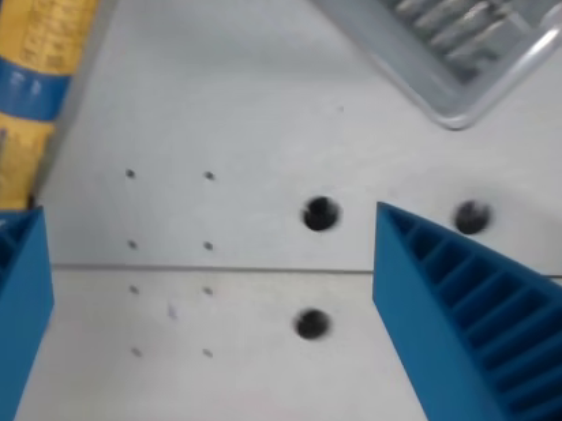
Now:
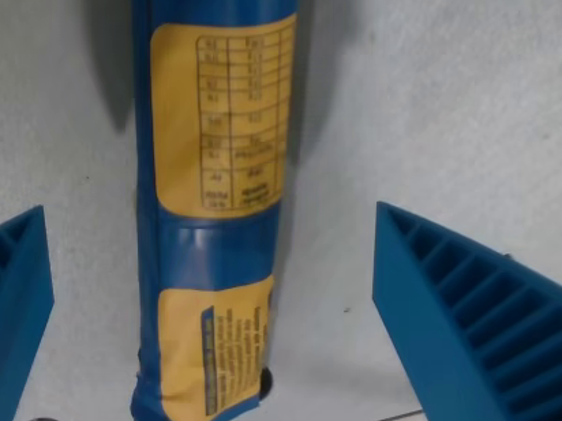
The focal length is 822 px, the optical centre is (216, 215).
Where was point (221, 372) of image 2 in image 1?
[0, 178]
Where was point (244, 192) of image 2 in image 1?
[48, 57]
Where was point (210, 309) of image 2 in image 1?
[5, 129]
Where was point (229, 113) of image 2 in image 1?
[52, 2]
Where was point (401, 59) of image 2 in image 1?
[177, 18]
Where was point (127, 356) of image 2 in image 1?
out of view
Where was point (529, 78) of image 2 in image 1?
[250, 59]
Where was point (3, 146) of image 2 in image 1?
out of view
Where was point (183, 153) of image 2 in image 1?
[17, 17]
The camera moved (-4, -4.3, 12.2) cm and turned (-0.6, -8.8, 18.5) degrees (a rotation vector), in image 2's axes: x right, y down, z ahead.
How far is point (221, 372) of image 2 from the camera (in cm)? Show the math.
Same point in image 1: (0, 178)
Lens distortion: small
Without the rotation = (0, 178) rotated by (0.6, 8.8, -18.5) degrees = (127, 219)
Disparity in y = 219 - 372 = -153 px
Pixels from centre = 219 - 215 = 4 px
Depth = (focal length · move down - pixels from centre · move ahead) / disparity = (822 · (-4.3) - 4 · 12.2) / (-153) = (-3534.6 - 48.8) / (-153) = -3583.4 / (-153) = 23.4 cm
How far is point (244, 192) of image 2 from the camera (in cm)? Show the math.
Same point in image 1: (48, 57)
Lens distortion: small
Without the rotation = (48, 57) rotated by (0.6, 8.8, -18.5) degrees = (133, 92)
Disparity in x = 133 - 244 = -111 px
Pixels from centre = 133 - 216 = -83 px
Depth = (focal length · move right - pixels from centre · move ahead) / disparity = (822 · (-4) - (-83) · 12.2) / (-111) = (-3288 - (-1012.6)) / (-111) = -2275.4 / (-111) = 20.5 cm
